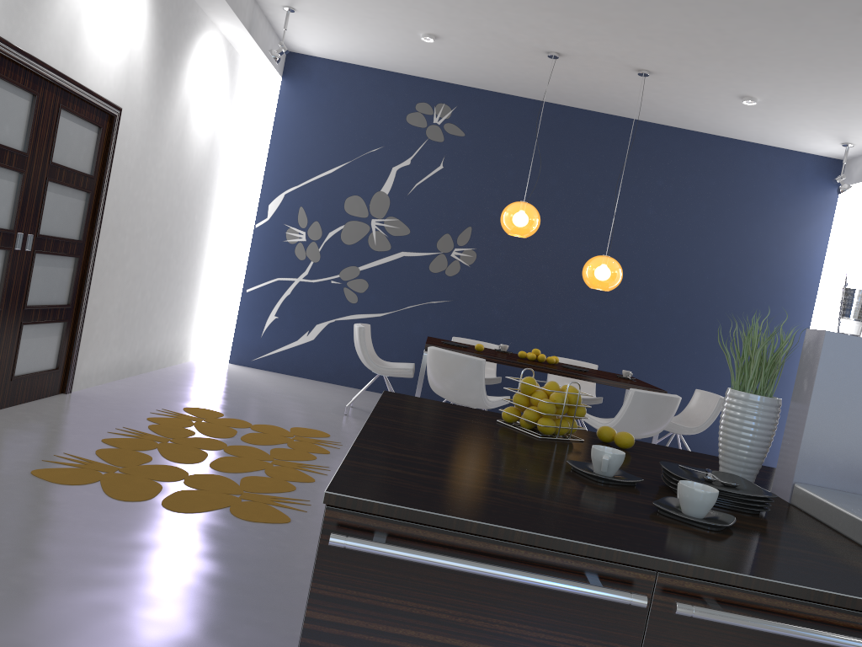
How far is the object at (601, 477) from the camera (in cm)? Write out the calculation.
Edges: (566, 461), (643, 479)
Real size ≈ 18.4 cm
Apparent size = √((643 − 566)² + (479 − 461)²) = 79 px
Focal length ≈ 750 px
Depth = focal length × real size ÷ apparent size = 750 × 18.4 ÷ 79 = 174.7 cm
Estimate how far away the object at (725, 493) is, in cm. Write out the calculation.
Edges: (664, 483), (773, 500)
Real size ≈ 25.9 cm
Apparent size = √((773 − 664)² + (500 − 483)²) = 110 px
Depth = focal length × real size ÷ apparent size = 750 × 25.9 ÷ 110 = 176.6 cm
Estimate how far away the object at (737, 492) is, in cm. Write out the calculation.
Edges: (662, 472), (776, 496)
Real size ≈ 27.6 cm
Apparent size = √((776 − 662)² + (496 − 472)²) = 116 px
Depth = focal length × real size ÷ apparent size = 750 × 27.6 ÷ 116 = 178.4 cm
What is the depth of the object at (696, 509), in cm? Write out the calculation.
Edges: (660, 498), (732, 524)
Real size ≈ 15.6 cm
Apparent size = √((732 − 660)² + (524 − 498)²) = 77 px
Depth = focal length × real size ÷ apparent size = 750 × 15.6 ÷ 77 = 151.9 cm
